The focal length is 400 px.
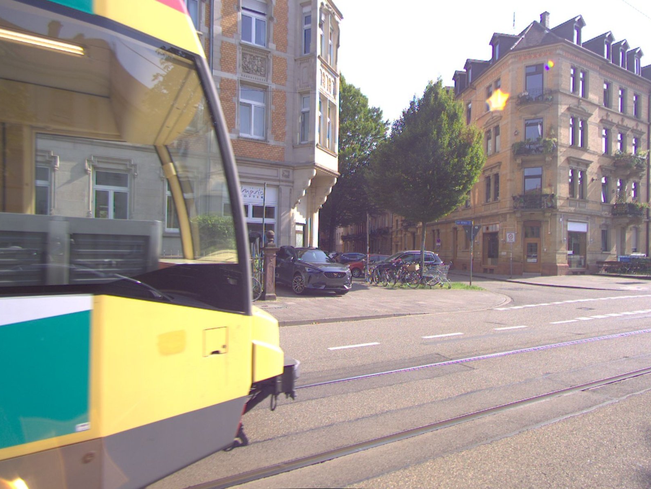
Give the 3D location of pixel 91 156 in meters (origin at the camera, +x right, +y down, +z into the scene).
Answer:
(-1.08, -0.39, 1.85)

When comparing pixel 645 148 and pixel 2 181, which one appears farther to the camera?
pixel 645 148

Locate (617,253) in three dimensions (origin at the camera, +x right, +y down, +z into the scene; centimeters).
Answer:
(2407, 74, 3290)

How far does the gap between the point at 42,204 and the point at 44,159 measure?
7.3 inches

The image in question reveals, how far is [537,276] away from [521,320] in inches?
778

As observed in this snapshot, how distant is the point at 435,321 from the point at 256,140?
700 cm

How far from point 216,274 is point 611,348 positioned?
7.16 metres

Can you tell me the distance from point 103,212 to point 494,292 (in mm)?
17258

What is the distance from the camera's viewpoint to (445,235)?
39.2 metres

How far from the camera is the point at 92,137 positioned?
1.86 m

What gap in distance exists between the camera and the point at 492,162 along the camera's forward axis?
3044 cm

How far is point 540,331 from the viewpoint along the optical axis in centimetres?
804

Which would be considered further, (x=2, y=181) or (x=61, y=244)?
(x=61, y=244)

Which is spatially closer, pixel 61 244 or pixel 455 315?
pixel 61 244

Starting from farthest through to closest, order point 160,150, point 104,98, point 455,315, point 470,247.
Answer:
point 470,247
point 455,315
point 160,150
point 104,98

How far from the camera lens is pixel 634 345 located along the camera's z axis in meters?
6.89

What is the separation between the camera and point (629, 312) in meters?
11.0

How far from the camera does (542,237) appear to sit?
92.6ft

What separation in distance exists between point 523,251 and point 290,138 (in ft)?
99.0

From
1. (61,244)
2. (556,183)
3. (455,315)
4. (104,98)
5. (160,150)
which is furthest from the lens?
(556,183)

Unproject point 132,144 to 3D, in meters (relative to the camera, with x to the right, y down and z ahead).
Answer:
(-0.89, -0.45, 1.86)

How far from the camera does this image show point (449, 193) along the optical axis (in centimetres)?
1676

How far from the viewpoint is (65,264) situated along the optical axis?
5.82 ft
